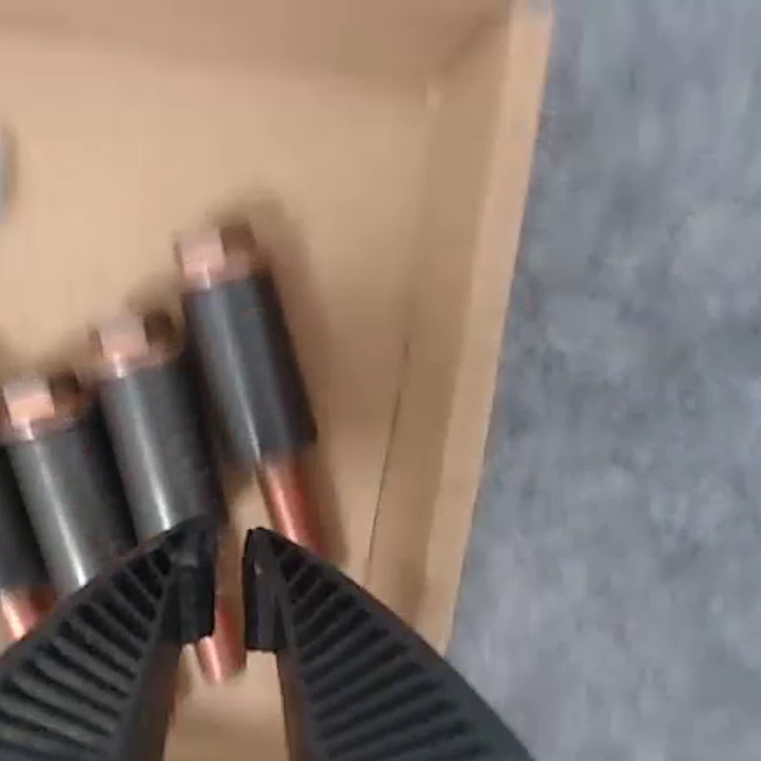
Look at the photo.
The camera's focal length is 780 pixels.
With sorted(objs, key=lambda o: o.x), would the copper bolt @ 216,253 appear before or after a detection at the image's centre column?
before
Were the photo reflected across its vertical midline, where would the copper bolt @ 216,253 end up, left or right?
right
